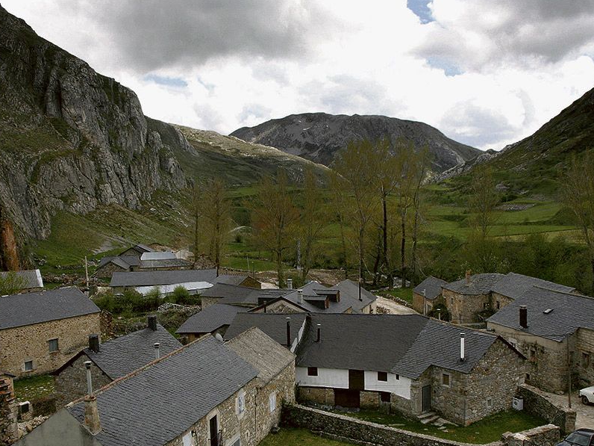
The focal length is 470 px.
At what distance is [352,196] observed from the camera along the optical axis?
59223 millimetres

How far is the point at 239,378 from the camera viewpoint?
1951cm

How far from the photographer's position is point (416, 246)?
63.9 meters

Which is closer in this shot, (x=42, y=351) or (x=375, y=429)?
(x=375, y=429)

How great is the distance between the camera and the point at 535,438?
64.3 ft

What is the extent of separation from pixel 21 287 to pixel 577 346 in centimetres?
4631

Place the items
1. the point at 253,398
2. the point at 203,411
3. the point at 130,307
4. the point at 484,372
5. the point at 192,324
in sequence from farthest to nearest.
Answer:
the point at 130,307 → the point at 192,324 → the point at 484,372 → the point at 253,398 → the point at 203,411

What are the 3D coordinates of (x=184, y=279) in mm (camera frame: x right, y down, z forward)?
(-13768, 6831, 56828)

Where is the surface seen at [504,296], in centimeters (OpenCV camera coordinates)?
(1809, 642, 4320)

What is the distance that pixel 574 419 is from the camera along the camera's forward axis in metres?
21.9

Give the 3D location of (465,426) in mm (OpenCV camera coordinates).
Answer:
(7976, 9745, 23358)

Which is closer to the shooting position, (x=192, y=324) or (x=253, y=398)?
(x=253, y=398)

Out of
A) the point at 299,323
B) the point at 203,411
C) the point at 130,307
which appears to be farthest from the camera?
the point at 130,307

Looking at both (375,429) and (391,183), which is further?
(391,183)

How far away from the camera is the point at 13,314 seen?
30921mm

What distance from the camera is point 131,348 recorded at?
901 inches

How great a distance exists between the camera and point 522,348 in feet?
102

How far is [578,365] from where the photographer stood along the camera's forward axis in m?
28.9

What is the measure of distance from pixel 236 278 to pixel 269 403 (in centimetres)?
3130

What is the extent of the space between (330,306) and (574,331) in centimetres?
1723

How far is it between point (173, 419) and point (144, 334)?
35.4 feet

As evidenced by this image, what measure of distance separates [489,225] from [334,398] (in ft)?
121

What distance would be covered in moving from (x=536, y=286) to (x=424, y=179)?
72.5ft
